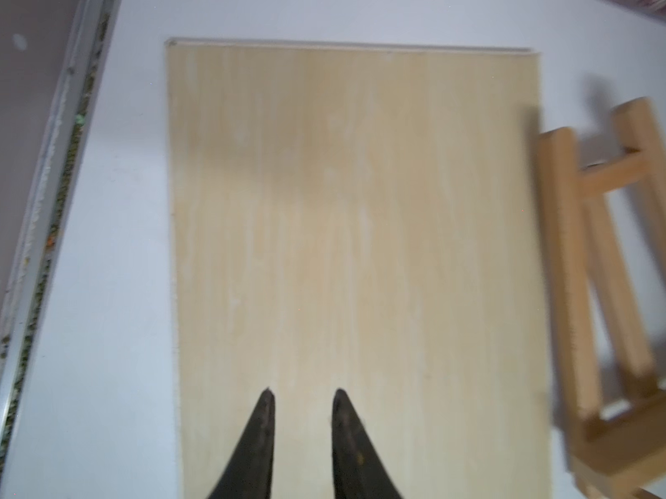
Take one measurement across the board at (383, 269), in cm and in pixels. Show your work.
True span ≈ 30.1 cm
Endpoints: (176, 272), (541, 268)
Apparent span = √((541 − 176)² + (272 − 268)²) = 365 px
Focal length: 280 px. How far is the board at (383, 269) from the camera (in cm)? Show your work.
Distance from the camera = focal length × true span ÷ apparent span = 280 × 30.1 ÷ 365 = 23.1 cm
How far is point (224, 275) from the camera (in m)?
0.21
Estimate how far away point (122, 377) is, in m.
0.21
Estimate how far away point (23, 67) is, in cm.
21.5
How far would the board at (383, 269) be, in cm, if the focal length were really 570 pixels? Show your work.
Distance from the camera = focal length × true span ÷ apparent span = 570 × 30.1 ÷ 365 = 47.0 cm
